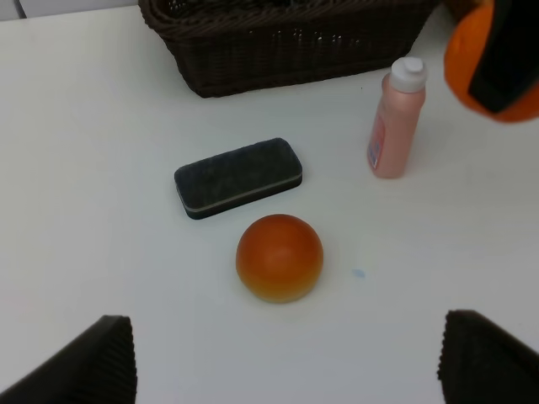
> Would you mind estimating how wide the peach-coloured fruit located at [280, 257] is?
67 mm
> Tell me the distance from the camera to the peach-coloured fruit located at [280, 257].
377 mm
